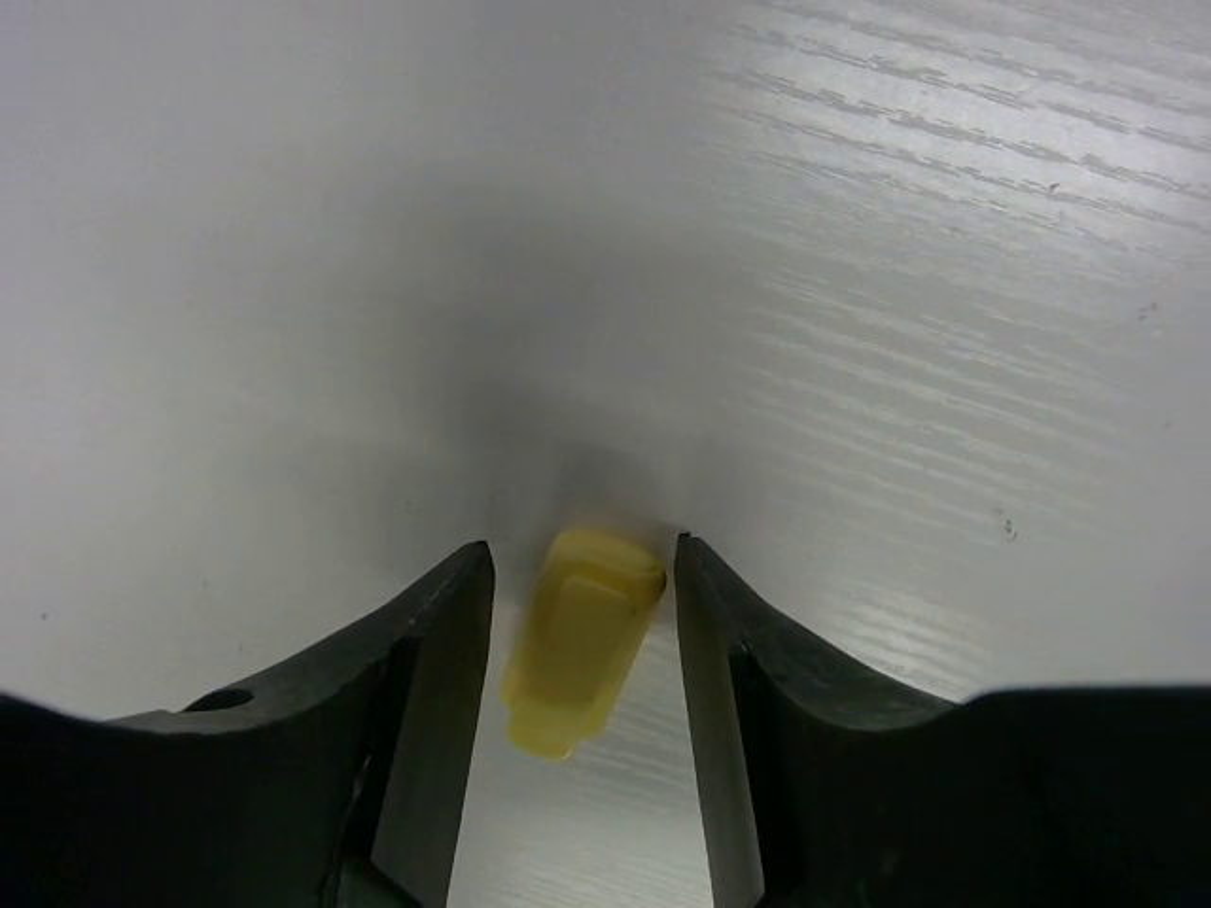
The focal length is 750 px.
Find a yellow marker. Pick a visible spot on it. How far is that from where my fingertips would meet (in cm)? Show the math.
Where the fingertips would meet: pixel (582, 556), depth ≈ 14.9 cm
Yellow marker: pixel (602, 581), depth ≈ 14.6 cm
Ahead = object depth - fingertip depth = 14.6 - 14.9 = -0.3 cm
Right of the fingertips ≈ 0.4 cm
Down from the fingertips ≈ 0.5 cm
Distance = sqrt(ahead^2 + right^2 + down^2) = sqrt((-0.3)^2 + 0.4^2 + 0.5^2) = 0.7 cm
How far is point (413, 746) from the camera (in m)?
0.093
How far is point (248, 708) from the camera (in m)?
0.070
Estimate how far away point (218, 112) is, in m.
0.138
